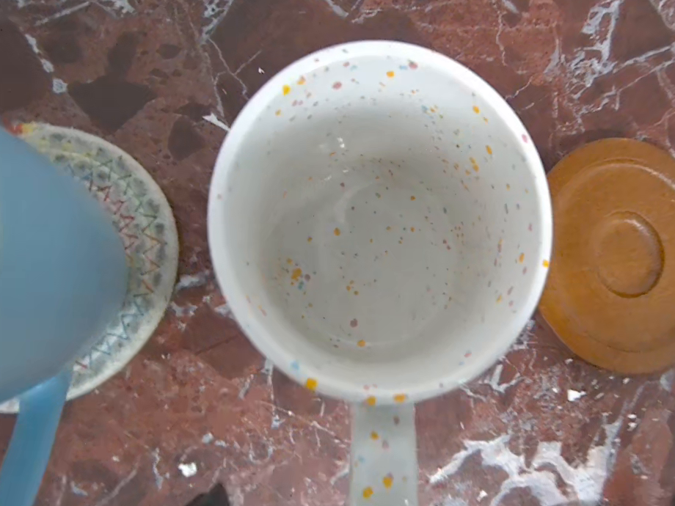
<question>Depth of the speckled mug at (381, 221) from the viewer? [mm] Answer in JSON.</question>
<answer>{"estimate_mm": 225}</answer>
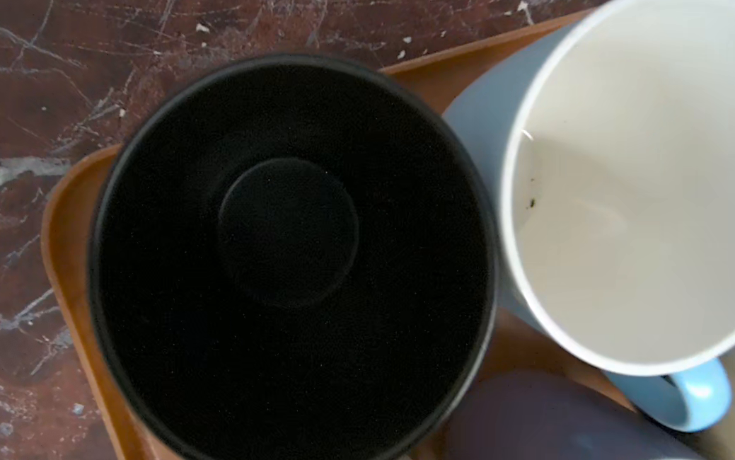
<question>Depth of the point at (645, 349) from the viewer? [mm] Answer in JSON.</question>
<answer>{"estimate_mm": 122}</answer>
